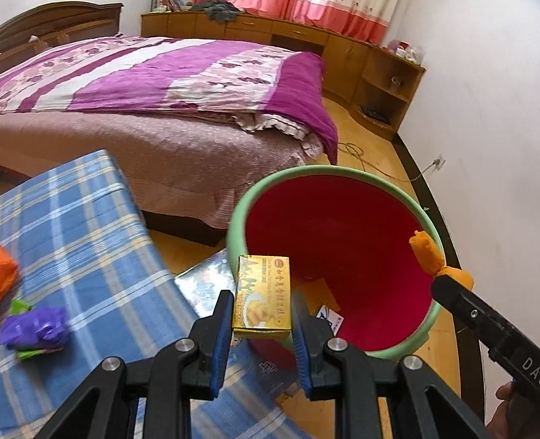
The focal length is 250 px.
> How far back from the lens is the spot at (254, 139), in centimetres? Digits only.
60
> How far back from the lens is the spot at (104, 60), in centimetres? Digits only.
104
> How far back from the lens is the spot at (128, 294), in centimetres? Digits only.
19
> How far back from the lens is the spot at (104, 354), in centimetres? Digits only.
14
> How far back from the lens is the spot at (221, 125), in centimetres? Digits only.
61
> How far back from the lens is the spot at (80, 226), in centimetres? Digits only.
22
